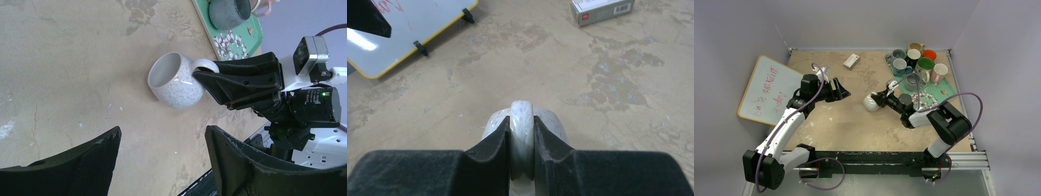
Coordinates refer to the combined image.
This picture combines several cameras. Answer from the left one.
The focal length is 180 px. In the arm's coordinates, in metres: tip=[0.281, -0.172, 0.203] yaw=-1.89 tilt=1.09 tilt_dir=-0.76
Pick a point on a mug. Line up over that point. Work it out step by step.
Mug: pixel (174, 82)
Going straight down, the gripper lands at: (98, 123)
Error right in the picture ~ 0.081 m
Error up in the picture ~ 0.064 m
Picture right, in the arm's axes = (cos(yaw), sin(yaw)) = (cos(-1.89), sin(-1.89)) = (-0.314, -0.949)
Picture up, in the arm's axes = (-sin(yaw), cos(yaw)) = (0.949, -0.314)
Move = error right * picture right + error up * picture up = 0.081 * (-0.314, -0.949) + 0.064 * (0.949, -0.314) = (0.035, -0.097) m
Target = tip + move = (0.281, -0.172) + (0.035, -0.097) = (0.316, -0.269) m
Length of the move = sqrt(0.035**2 + (-0.097)**2) = 0.103 m
Lined up already (within 0.02 m)? 0.103 >= 0.02, so no
